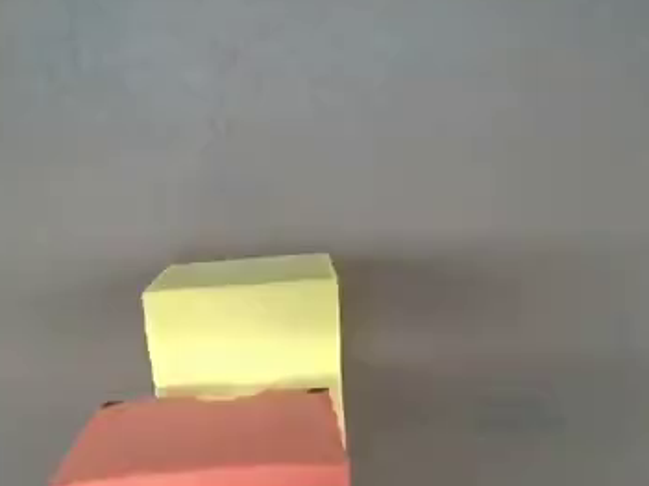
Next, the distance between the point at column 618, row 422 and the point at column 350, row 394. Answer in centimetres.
11.0 cm.
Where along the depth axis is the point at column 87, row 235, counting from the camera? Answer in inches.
10.7 in.
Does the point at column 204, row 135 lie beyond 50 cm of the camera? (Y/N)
N.
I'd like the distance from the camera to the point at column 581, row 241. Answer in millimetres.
285 mm.
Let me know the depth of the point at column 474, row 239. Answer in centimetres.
28.3 cm.
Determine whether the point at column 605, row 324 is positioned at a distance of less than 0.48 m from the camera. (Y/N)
Y.
